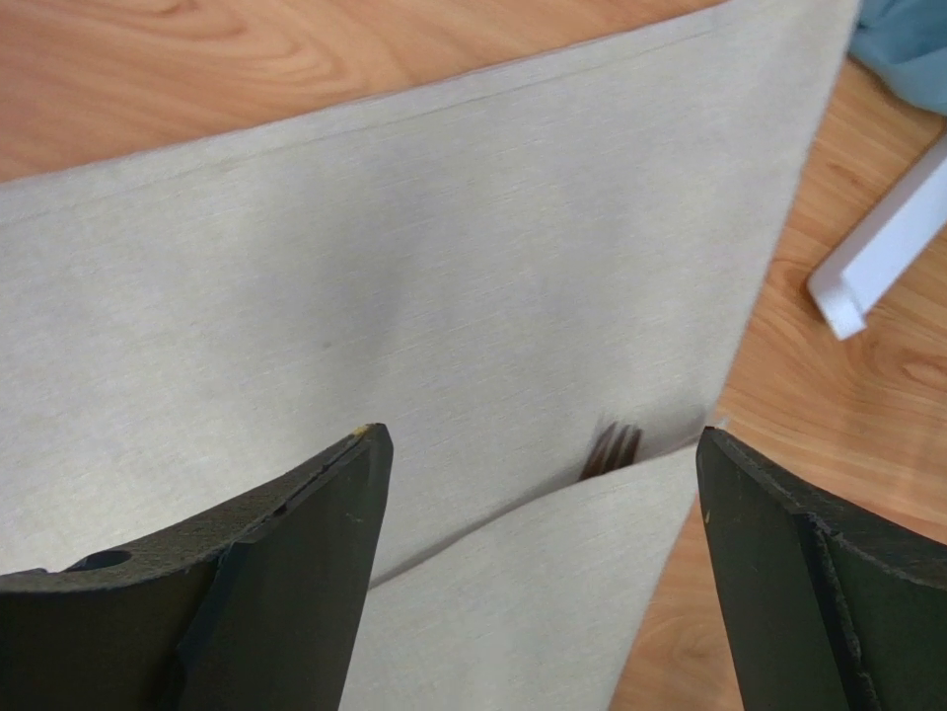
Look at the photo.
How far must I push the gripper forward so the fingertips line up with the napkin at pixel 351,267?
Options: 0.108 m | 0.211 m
0.108 m
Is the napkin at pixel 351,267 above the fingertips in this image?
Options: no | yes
yes
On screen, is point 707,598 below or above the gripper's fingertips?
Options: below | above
below
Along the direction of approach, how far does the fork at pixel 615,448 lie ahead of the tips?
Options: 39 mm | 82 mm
82 mm
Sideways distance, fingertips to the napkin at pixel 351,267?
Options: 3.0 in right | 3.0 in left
3.0 in left
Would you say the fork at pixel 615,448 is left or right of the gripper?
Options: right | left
right
